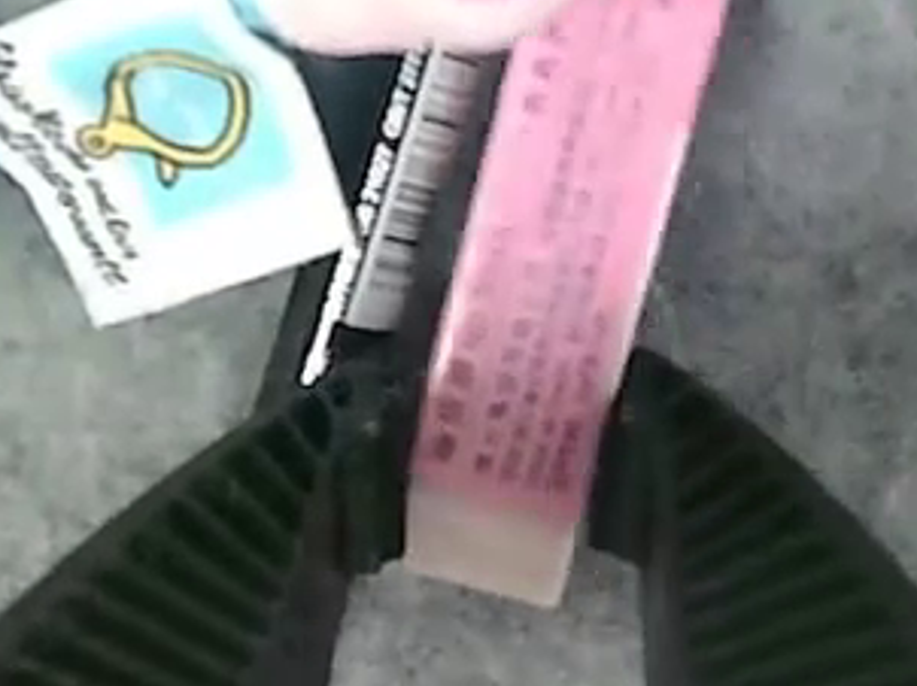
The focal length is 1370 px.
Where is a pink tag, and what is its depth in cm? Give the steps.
Pixel: (605, 83)
Endpoints: (467, 228), (648, 280)
Size in the image = sqrt((648 - 467)^2 + (280 - 228)^2) = 188 px
Physical size ≈ 1.6 cm
Depth = focal length * physical size / size in the image = 1370 * 1.6 / 188 = 11.7 cm
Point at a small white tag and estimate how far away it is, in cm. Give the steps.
Pixel: (159, 138)
Endpoints: (30, 196), (299, 83)
Size in the image = sqrt((299 - 30)^2 + (196 - 83)^2) = 292 px
Physical size ≈ 2.6 cm
Depth = focal length * physical size / size in the image = 1370 * 2.6 / 292 = 12.2 cm
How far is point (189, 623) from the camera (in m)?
0.092
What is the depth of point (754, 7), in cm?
12.7
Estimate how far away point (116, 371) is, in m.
0.128
